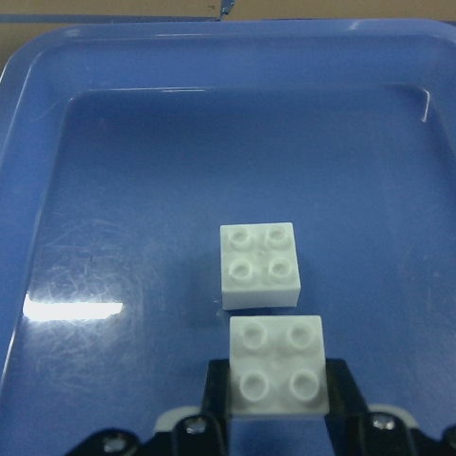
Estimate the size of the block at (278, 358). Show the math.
Physical size ≈ 3.2 cm
Opposite edges: (278, 317), (279, 416)
Size in the image = √((279 − 278)² + (416 − 317)²) = 99 px
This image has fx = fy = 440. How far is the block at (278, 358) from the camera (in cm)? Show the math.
Depth = focal length × physical size / size in the image = 440 × 3.2 / 99 = 14.2 cm
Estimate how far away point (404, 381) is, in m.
0.178
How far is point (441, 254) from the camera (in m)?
0.209
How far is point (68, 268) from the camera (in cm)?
20.4
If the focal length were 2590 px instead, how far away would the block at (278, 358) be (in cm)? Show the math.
Depth = focal length × physical size / size in the image = 2590 × 3.2 / 99 = 83.7 cm
